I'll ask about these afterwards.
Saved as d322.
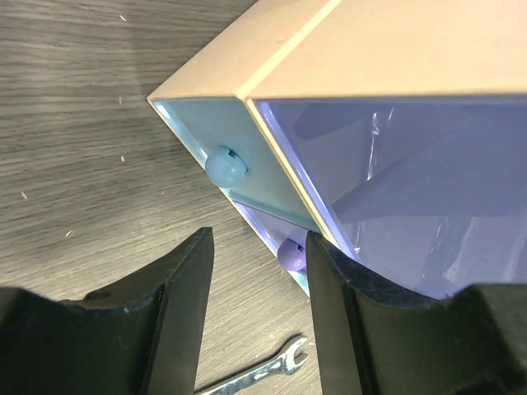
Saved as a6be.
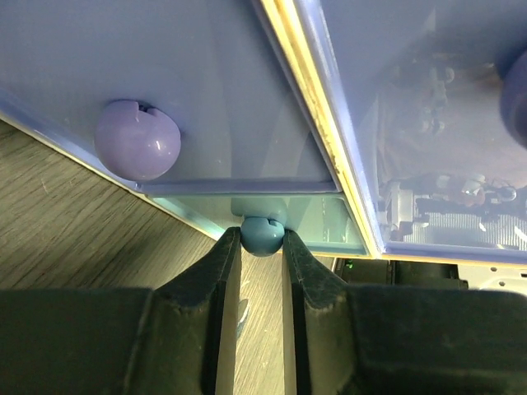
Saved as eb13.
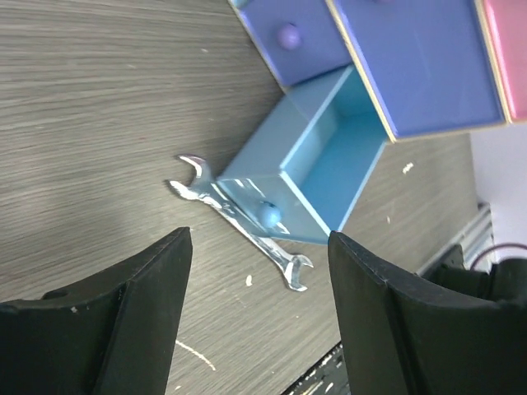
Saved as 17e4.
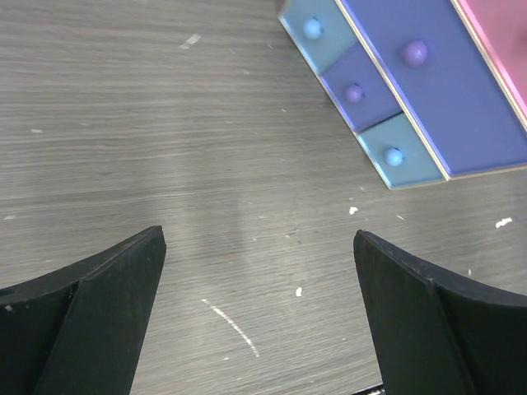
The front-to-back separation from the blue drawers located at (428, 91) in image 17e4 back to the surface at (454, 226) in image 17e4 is 15.0 centimetres.
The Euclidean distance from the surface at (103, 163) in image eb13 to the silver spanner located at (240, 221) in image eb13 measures 11.2 centimetres.
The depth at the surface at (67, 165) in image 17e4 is 26.9 centimetres.
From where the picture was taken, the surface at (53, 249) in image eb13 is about 18.2 centimetres away.
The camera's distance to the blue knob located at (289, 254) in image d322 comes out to 18.0 centimetres.
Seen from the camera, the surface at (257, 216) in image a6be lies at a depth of 13.1 centimetres.
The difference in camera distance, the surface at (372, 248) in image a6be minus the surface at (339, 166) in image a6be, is 5.4 centimetres.
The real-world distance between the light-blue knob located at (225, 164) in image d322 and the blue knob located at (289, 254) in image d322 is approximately 6.6 centimetres.
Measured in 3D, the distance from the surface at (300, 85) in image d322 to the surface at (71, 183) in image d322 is 11.3 centimetres.
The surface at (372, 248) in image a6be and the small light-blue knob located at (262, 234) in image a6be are 4.6 centimetres apart.
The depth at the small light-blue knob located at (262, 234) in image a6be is 12.8 centimetres.
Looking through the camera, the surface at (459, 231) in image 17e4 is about 40.2 centimetres away.
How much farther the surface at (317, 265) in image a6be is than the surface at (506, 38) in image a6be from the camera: 5.4 centimetres.
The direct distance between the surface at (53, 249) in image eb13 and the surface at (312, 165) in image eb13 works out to 22.5 centimetres.
